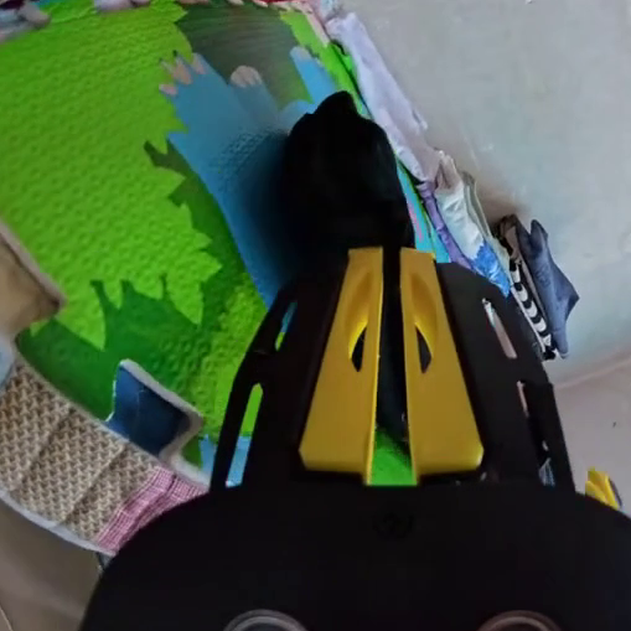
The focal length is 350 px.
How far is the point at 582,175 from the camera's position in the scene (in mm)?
817

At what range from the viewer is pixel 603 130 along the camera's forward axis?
688 mm

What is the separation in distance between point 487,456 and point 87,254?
148mm

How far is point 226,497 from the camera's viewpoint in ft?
0.196

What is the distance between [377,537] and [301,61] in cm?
44.9

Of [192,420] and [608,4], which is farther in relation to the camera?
[608,4]

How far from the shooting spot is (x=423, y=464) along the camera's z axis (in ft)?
0.213

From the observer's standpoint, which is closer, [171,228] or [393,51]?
[171,228]

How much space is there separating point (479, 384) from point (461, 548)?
0.037 metres

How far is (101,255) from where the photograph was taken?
0.131m

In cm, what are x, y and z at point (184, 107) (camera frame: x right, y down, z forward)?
(-8.2, -11.3, 17.4)

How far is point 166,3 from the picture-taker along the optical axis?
0.160 meters

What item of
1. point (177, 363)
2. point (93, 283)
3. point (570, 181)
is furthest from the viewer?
point (570, 181)

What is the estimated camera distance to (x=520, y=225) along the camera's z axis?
96.4 cm

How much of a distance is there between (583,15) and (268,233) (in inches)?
39.61

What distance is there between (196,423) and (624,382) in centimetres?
226.2

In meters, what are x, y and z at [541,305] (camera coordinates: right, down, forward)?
(0.625, -0.006, 0.843)

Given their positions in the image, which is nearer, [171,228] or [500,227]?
[171,228]

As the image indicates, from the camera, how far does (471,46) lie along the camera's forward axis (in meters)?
0.645

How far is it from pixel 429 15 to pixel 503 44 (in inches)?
8.39

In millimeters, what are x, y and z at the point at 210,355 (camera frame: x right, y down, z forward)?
(-52, 20, 171)

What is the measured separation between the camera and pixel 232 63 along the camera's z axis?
0.721 ft

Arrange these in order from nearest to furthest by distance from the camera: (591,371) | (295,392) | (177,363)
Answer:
1. (295,392)
2. (177,363)
3. (591,371)
